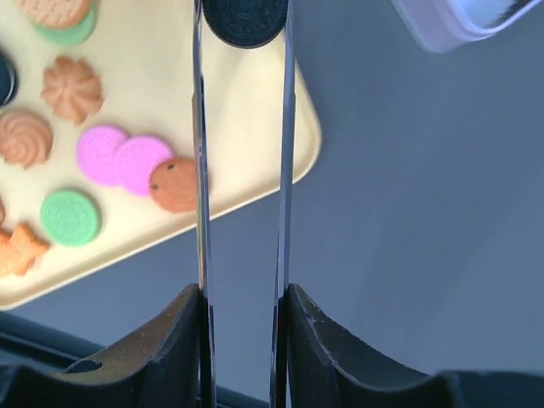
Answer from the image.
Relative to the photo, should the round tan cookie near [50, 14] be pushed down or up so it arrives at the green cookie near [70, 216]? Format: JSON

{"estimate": "down"}

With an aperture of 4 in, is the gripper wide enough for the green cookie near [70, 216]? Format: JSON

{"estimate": true}

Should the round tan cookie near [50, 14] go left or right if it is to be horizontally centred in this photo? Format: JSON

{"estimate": "right"}

